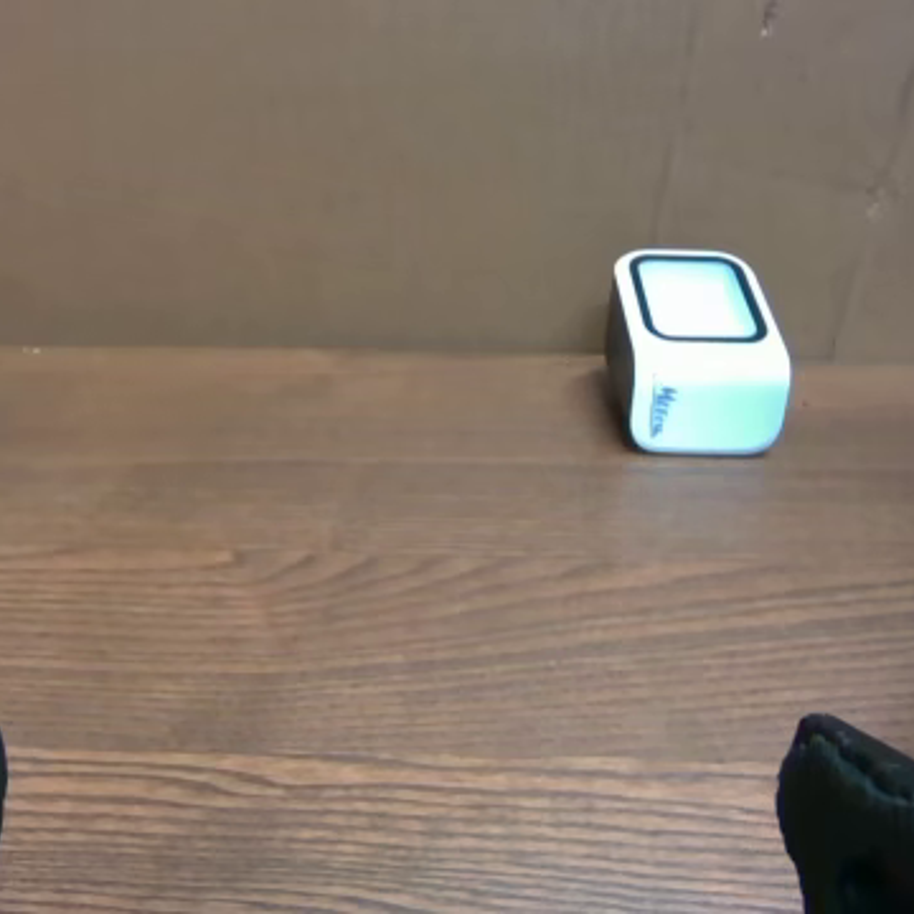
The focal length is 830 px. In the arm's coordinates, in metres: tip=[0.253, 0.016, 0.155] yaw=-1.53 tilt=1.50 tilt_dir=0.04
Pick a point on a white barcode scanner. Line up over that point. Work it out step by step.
White barcode scanner: pixel (696, 356)
Spot straight below the gripper: below the image
Gap right in the image ≈ 0.184 m
Gap up in the image ≈ 0.373 m
Image right, in the arm's axes = (cos(yaw), sin(yaw)) = (cos(-1.53), sin(-1.53)) = (0.041, -0.999)
Image up, in the arm's axes = (-sin(yaw), cos(yaw)) = (0.999, 0.041)
Move = gap right * image right + gap up * image up = 0.184 * (0.041, -0.999) + 0.373 * (0.999, 0.041) = (0.380, -0.169) m
Target = tip + move = (0.253, 0.016) + (0.380, -0.169) = (0.633, -0.153) m
Distance to move = sqrt(0.380^2 + (-0.169)^2) = 0.416 m
Lined up to begin with (within 0.02 m)? 0.416 >= 0.02, so no
